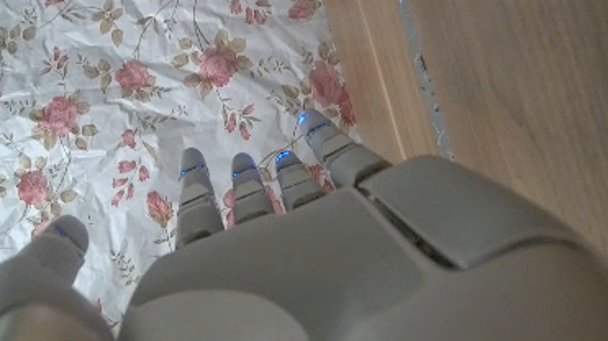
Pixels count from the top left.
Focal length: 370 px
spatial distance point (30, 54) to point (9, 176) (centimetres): 16.9
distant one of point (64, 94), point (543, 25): point (64, 94)
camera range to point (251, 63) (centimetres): 50.3
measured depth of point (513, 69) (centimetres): 18.5
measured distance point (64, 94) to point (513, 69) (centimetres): 52.8
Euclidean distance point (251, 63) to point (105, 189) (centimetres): 26.2
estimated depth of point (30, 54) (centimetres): 47.6
